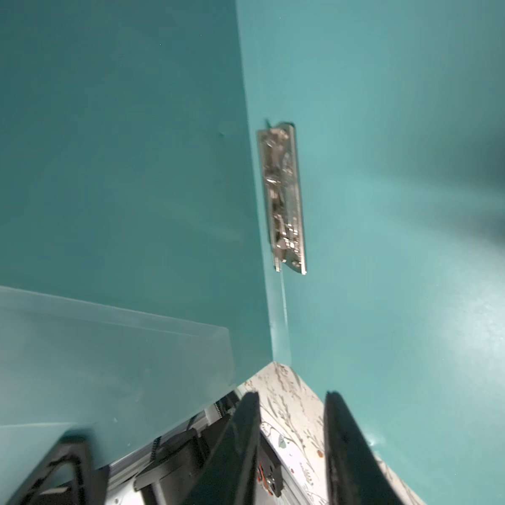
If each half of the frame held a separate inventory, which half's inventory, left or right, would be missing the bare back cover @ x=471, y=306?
left

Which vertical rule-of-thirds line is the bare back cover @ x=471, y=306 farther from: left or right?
left

